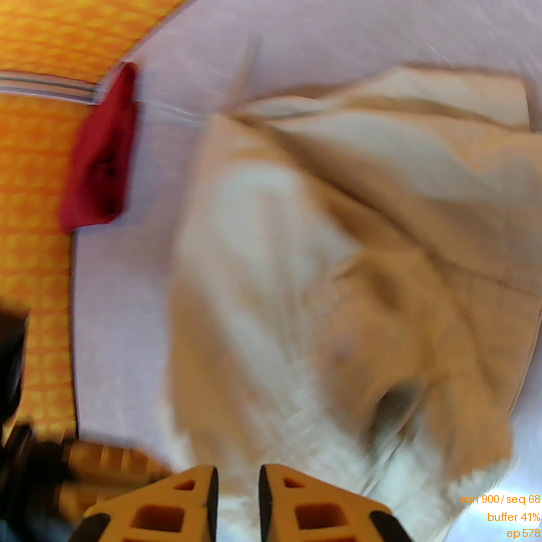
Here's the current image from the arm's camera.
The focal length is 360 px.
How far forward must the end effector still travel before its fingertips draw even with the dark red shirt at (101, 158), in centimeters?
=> 36.4 cm
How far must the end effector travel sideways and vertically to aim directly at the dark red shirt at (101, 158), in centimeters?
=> left: 15.7 cm and up: 4.6 cm
